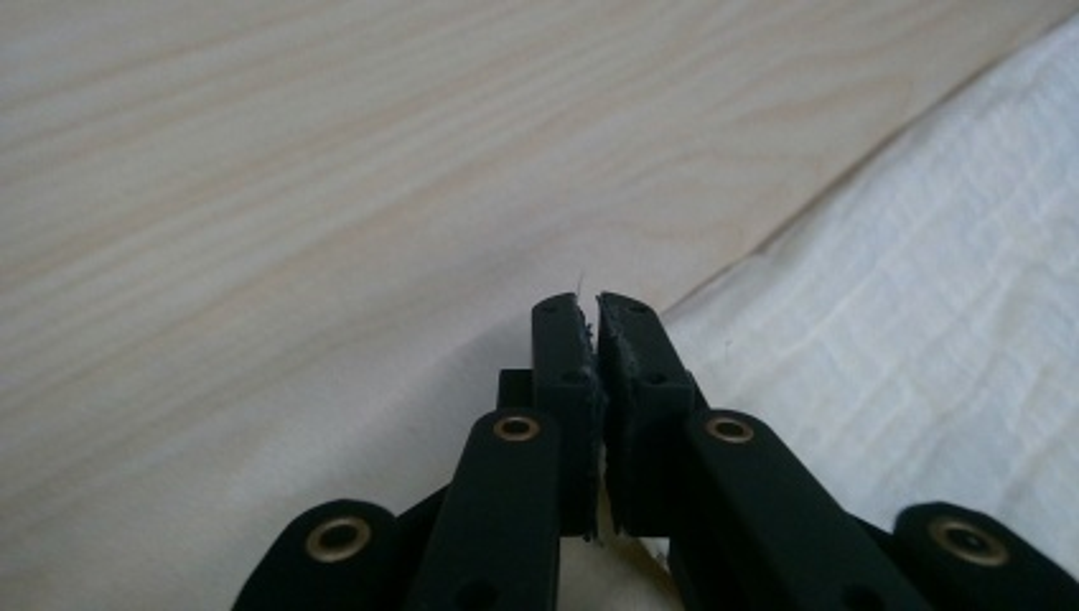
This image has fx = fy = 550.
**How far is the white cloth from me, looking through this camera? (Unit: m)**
Approximately 0.131 metres

